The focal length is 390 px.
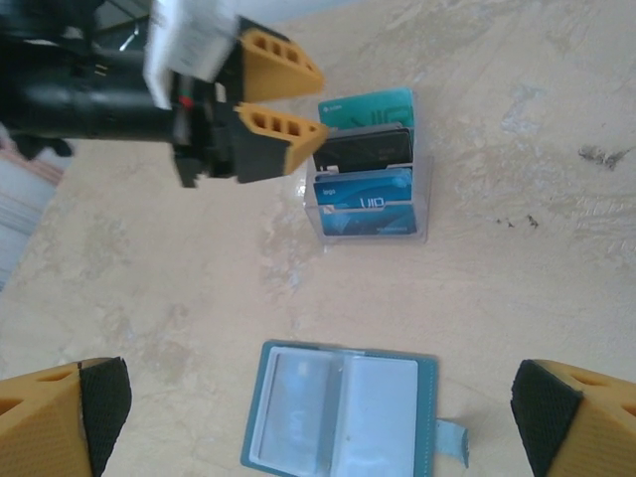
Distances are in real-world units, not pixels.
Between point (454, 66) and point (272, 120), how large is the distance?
10.54 inches

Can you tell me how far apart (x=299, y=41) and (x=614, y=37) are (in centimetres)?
36.9

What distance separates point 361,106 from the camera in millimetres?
356

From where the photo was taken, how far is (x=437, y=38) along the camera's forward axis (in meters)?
0.44

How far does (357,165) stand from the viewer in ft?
1.17

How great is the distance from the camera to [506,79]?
379 millimetres

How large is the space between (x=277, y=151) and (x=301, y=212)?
180 millimetres

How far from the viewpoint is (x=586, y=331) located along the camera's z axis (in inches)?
10.54

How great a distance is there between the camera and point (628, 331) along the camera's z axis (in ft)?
0.85

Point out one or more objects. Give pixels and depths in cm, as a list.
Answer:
- credit cards [366, 180]: 34.1 cm

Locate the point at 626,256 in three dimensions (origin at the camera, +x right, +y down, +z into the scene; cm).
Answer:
(22.1, 1.5, 27.5)

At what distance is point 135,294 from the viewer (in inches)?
19.03

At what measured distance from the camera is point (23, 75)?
215 mm

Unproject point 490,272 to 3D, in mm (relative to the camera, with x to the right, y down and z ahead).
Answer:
(140, 29, 312)

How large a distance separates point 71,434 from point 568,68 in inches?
17.32

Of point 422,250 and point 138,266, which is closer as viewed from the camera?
point 422,250

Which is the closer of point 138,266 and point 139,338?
point 139,338
